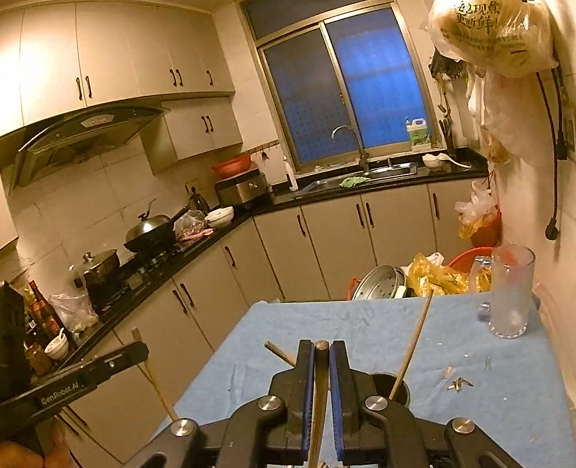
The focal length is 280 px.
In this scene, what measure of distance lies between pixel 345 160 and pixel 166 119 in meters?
1.290

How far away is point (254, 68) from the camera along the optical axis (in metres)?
1.940

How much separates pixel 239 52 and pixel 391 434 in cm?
245.5

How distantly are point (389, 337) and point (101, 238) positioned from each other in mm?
1584

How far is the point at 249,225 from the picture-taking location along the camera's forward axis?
69.73 inches

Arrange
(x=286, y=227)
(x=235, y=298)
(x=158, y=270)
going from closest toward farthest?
(x=158, y=270)
(x=235, y=298)
(x=286, y=227)

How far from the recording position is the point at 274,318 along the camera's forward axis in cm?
67.2

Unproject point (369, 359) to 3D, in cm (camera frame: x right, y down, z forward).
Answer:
(14.1, 21.8, 44.4)

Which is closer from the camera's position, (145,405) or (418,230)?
(145,405)

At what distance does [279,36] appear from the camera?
1.809 metres

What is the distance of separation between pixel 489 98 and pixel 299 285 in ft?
5.350

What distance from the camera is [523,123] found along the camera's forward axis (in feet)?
1.363

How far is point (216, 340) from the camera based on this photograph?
137.2 cm

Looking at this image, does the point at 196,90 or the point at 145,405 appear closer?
the point at 145,405

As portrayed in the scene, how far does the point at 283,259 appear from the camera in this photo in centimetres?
185.3

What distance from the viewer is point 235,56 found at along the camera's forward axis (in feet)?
6.382

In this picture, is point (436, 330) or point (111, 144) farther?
point (111, 144)

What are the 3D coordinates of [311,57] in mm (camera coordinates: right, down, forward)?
(132, -1347, 1828)

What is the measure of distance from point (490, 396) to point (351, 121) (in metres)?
1.944

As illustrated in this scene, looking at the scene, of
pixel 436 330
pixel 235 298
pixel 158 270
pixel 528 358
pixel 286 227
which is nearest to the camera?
pixel 528 358

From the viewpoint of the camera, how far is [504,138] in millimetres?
466

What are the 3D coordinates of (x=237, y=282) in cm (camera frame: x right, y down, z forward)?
(-29.3, 27.7, 160.1)

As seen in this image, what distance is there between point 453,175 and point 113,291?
1.726 meters
